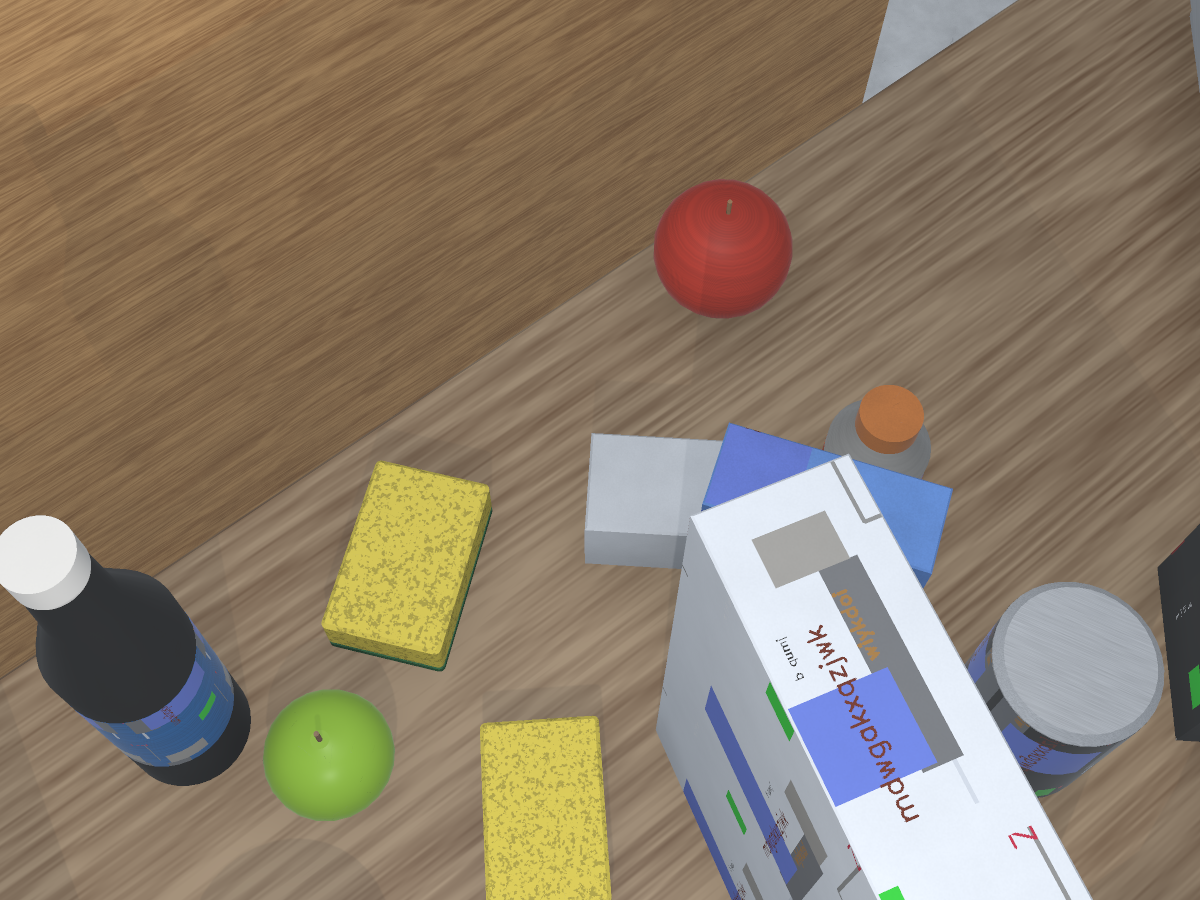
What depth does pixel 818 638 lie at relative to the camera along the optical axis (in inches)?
18.69

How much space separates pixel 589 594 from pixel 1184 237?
0.41 metres

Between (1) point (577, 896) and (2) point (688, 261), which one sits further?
(2) point (688, 261)

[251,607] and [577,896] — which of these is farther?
[251,607]

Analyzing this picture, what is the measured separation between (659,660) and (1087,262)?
0.35m

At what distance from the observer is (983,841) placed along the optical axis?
1.469 feet

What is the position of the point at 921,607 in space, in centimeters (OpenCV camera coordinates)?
(10.3, 5.1, 47.9)

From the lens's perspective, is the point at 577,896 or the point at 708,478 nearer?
the point at 577,896

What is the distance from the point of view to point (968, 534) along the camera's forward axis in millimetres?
786

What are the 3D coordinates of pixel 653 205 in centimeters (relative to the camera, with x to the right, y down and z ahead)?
(5.7, -26.0, 158.5)

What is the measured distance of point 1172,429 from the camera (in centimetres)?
81.3

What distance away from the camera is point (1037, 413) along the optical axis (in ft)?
2.68

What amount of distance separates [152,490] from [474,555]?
68.8 centimetres

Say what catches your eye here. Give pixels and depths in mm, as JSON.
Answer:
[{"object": "can", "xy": [1067, 679], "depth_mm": 639}, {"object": "bottle", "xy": [125, 655], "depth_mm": 586}]

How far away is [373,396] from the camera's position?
1498 millimetres

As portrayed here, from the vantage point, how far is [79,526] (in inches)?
52.11

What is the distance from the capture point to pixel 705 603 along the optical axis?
0.52 m

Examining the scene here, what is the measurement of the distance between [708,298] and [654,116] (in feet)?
2.26
